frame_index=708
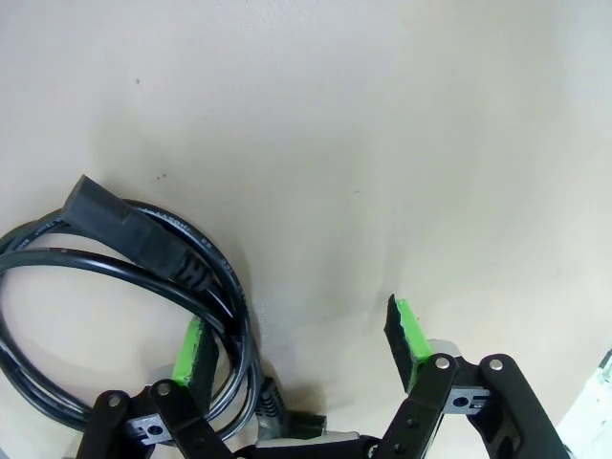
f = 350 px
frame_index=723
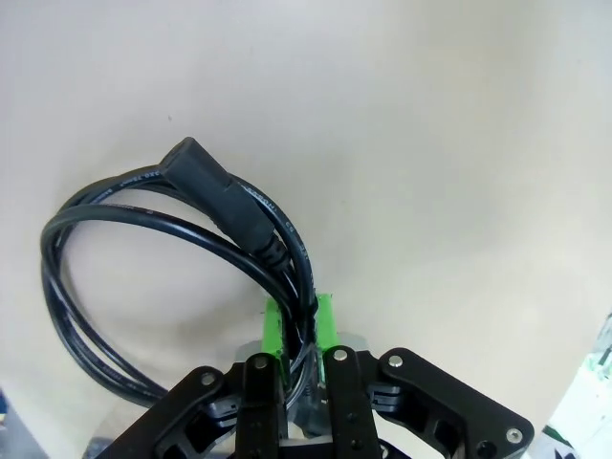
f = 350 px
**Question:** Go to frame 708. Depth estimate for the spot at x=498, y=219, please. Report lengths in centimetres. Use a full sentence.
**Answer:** The image puts the spot at x=498, y=219 at a depth of 15.2cm.

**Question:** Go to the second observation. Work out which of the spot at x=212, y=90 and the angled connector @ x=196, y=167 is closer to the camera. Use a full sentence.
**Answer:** Comparing how far the spot at x=212, y=90 and the angled connector @ x=196, y=167 are from the camera, the nearer is the angled connector @ x=196, y=167.

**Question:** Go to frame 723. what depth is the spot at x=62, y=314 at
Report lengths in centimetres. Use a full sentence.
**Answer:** The spot at x=62, y=314 has a depth from the camera of 17.2cm.

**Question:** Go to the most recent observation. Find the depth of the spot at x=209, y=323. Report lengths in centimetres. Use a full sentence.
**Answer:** Seen from the camera, the spot at x=209, y=323 lies at a depth of 19.5cm.

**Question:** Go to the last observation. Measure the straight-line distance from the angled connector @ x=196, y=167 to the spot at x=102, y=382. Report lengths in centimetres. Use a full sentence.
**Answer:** The 3D distance between the angled connector @ x=196, y=167 and the spot at x=102, y=382 comes to 18.4cm.

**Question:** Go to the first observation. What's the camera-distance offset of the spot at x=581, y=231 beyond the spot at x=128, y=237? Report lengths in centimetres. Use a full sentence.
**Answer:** With the spot at x=128, y=237 set to zero depth, the spot at x=581, y=231 sits at 6.8cm.

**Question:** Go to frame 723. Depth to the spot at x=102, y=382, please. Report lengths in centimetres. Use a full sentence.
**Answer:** The image puts the spot at x=102, y=382 at a depth of 19.3cm.

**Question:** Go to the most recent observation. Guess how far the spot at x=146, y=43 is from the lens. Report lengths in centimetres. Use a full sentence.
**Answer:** The spot at x=146, y=43 lies at roughly 13.1cm from the camera.

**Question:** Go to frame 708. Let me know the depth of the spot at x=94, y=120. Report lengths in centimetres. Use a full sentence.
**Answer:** The camera is separated from the spot at x=94, y=120 by 10.9cm.

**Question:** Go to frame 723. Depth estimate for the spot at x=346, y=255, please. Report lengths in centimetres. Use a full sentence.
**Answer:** The spot at x=346, y=255 is at a depth of 18.6cm.

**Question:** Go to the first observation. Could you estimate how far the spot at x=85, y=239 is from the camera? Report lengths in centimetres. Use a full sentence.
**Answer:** Seen from the camera, the spot at x=85, y=239 lies at a depth of 12.7cm.

